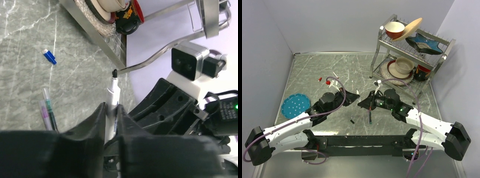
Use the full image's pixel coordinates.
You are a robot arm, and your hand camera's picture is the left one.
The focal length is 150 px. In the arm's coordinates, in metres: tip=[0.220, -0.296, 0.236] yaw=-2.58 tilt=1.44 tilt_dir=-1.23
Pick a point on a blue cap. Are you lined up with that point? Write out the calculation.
Blue cap: pixel (49, 56)
Going straight down, the gripper lands at: (7, 126)
Error right in the picture ≈ 0.032 m
Error up in the picture ≈ 0.164 m
Picture right, in the arm's axes = (cos(yaw), sin(yaw)) = (cos(-2.58), sin(-2.58)) = (-0.846, -0.533)
Picture up, in the arm's axes = (-sin(yaw), cos(yaw)) = (0.533, -0.846)
Move = error right · picture right + error up · picture up = 0.032 · (-0.846, -0.533) + 0.164 · (0.533, -0.846) = (0.060, -0.156) m
Target = tip + move = (0.220, -0.296) + (0.060, -0.156) = (0.280, -0.452) m
Distance to move = √(0.060² + (-0.156)²) = 0.167 m
Lined up (within 0.02 m)? 0.167 ≥ 0.02, so no
